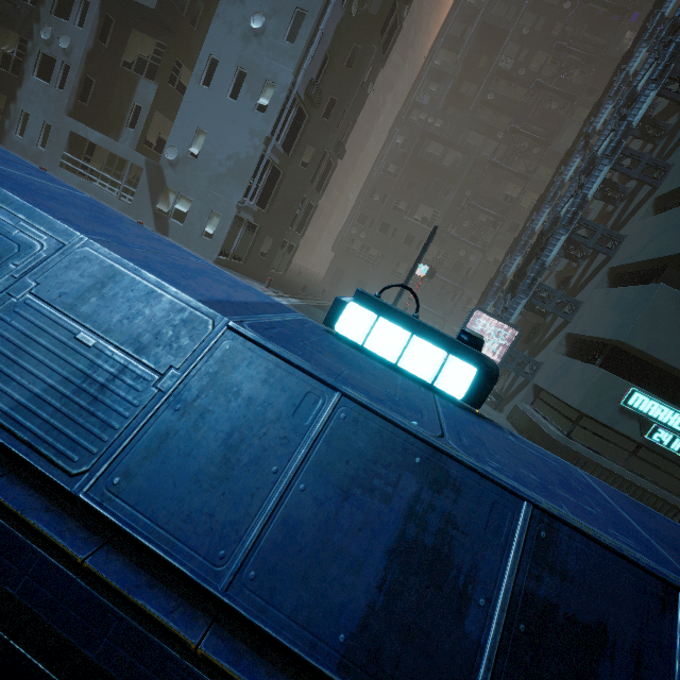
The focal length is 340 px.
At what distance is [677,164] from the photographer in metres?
13.0

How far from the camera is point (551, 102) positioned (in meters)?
33.9

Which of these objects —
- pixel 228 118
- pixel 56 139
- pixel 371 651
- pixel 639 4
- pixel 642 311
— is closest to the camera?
pixel 371 651

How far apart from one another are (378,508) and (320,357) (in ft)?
2.69

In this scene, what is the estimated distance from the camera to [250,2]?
47.9 feet

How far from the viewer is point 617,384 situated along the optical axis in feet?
35.1

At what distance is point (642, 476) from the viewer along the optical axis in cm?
1105

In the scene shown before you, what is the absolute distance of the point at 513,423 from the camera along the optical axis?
47.0 ft

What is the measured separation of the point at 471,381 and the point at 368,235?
38.5 meters

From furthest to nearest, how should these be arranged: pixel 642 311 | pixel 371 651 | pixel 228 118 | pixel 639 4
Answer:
pixel 639 4, pixel 228 118, pixel 642 311, pixel 371 651

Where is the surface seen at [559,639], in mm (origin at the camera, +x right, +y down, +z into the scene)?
(818, 1115, 1268)

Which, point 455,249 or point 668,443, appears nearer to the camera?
point 668,443

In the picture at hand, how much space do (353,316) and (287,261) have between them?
22.9 meters

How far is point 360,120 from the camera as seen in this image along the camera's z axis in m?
60.7

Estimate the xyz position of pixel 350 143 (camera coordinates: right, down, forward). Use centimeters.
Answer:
(176, -3423, 5938)

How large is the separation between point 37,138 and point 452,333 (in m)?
36.1

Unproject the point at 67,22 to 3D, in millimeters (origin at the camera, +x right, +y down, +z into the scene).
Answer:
(-13213, -15377, 16484)

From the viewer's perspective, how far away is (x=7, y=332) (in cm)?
156

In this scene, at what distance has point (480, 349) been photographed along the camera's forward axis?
2461 mm

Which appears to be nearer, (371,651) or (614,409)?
(371,651)

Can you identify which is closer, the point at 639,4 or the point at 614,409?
the point at 614,409

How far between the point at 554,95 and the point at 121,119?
37.9 metres

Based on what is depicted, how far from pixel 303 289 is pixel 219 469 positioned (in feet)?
67.9
